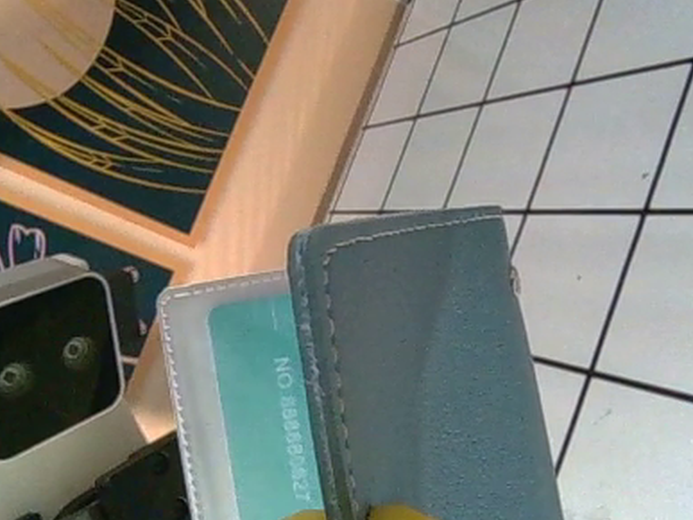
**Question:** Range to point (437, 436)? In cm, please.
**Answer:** 10.6 centimetres.

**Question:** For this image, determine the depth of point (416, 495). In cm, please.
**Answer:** 10.1 centimetres.

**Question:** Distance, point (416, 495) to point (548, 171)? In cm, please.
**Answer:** 43.4 centimetres.

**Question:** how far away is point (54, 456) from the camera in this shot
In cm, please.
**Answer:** 19.1 centimetres.

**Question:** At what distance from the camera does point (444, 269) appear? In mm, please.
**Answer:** 112 millimetres.

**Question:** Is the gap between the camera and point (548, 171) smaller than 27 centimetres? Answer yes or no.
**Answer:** No.

